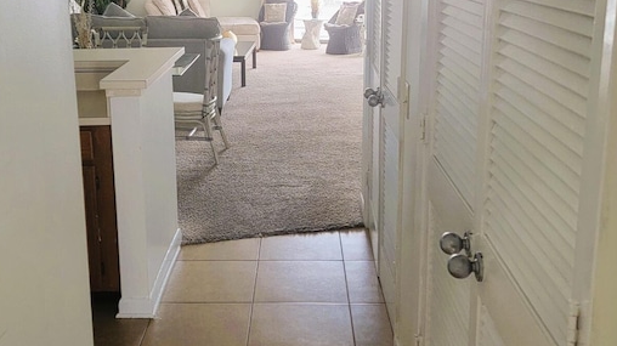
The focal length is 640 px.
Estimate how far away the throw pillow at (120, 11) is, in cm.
620.7
